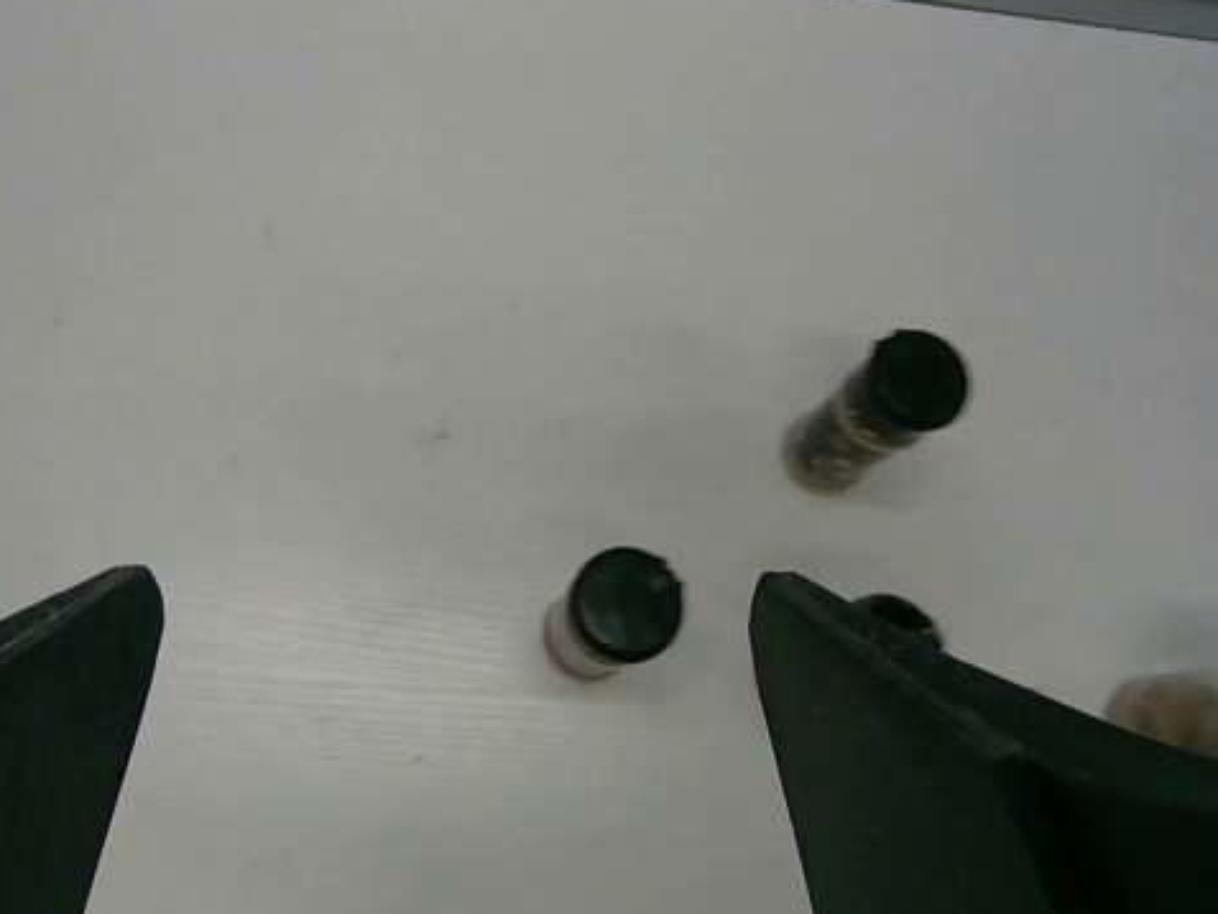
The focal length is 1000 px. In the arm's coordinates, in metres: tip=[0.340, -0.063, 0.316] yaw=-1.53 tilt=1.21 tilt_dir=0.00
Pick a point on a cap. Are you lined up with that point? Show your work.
Cap: pixel (624, 598)
Where the gripper would land if it went straight down: (422, 734)
Gap right in the image ≈ 0.068 m
Gap up in the image ≈ 0.039 m
Image right, in the arm's axes = (cos(yaw), sin(yaw)) = (cos(-1.53), sin(-1.53)) = (0.041, -0.999)
Image up, in the arm's axes = (-sin(yaw), cos(yaw)) = (0.999, 0.041)
Move = gap right * image right + gap up * image up = 0.068 * (0.041, -0.999) + 0.039 * (0.999, 0.041) = (0.042, -0.066) m
New position = tip + move = (0.340, -0.063) + (0.042, -0.066) = (0.382, -0.129) m
Distance to move = sqrt(0.042^2 + (-0.066)^2) = 0.078 m
Lined up (within 0.02 m)? 0.078 >= 0.02, so no
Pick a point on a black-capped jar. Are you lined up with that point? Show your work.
Black-capped jar: pixel (902, 394)
Where the gripper would land if it went straight down: (422, 734)
Gap right in the image ≈ 0.176 m
Gap up in the image ≈ 0.117 m
Image right, in the arm's axes = (cos(yaw), sin(yaw)) = (cos(-1.53), sin(-1.53)) = (0.041, -0.999)
Image up, in the arm's axes = (-sin(yaw), cos(yaw)) = (0.999, 0.041)
Move = gap right * image right + gap up * image up = 0.176 * (0.041, -0.999) + 0.117 * (0.999, 0.041) = (0.124, -0.171) m
New position = tip + move = (0.340, -0.063) + (0.124, -0.171) = (0.464, -0.234) m
Distance to move = sqrt(0.124^2 + (-0.171)^2) = 0.211 m
Lined up (within 0.02 m)? 0.211 >= 0.02, so no
